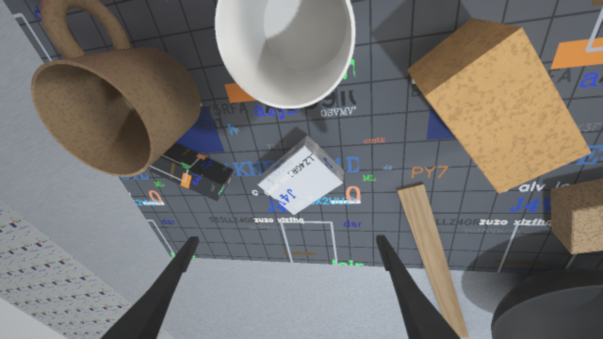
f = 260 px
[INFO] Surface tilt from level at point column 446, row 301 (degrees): 0
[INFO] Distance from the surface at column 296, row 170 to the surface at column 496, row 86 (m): 0.133
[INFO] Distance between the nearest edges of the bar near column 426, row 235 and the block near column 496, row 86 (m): 0.041
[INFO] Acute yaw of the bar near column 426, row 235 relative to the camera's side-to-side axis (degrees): 64
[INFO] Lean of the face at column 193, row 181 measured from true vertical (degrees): 90
